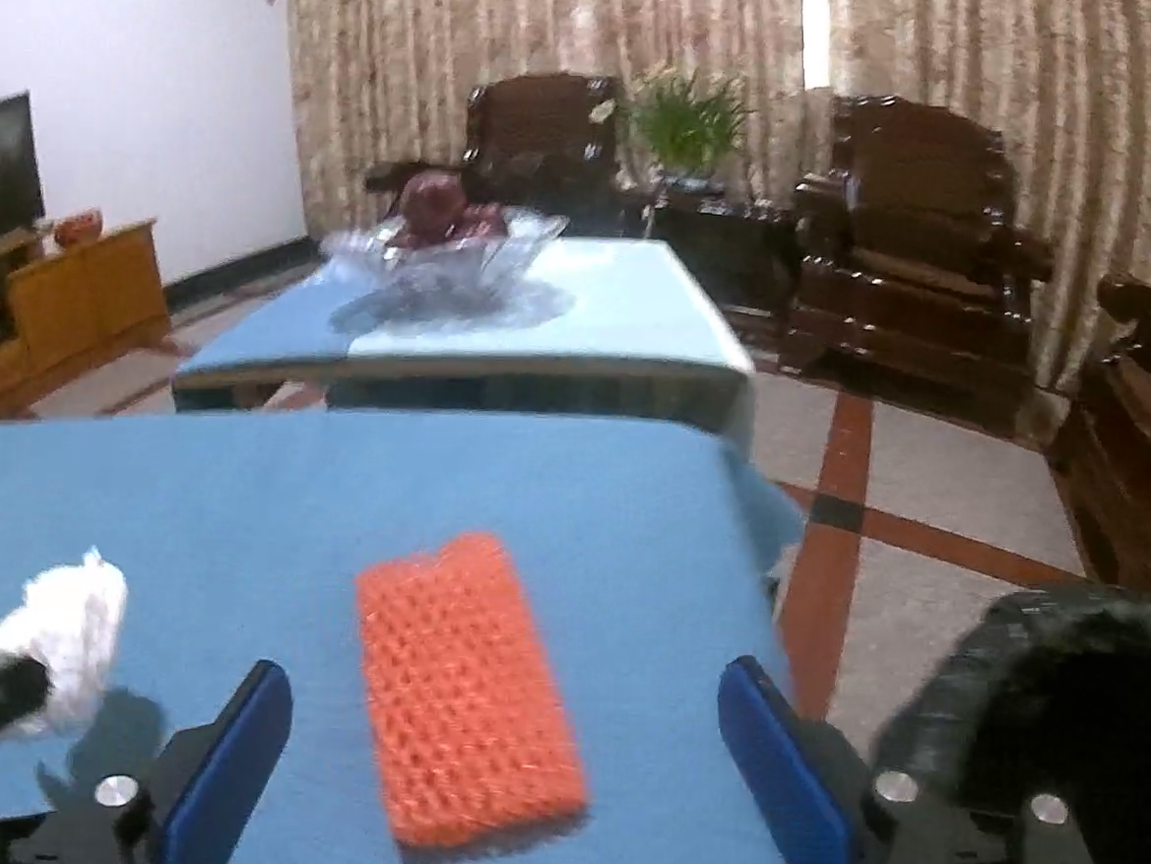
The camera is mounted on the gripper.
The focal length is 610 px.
(1) Robot gripper fingers open to 3.4 cm: is the orange cloth located at (474, 741) narrow enough to fit between them?
a: No
b: Yes
Solution: a
(2) With the white tissue as the goal, is the required motion of the orange cloth located at (474, 741) to the left or to the right in the image?
a: right
b: left
Solution: b
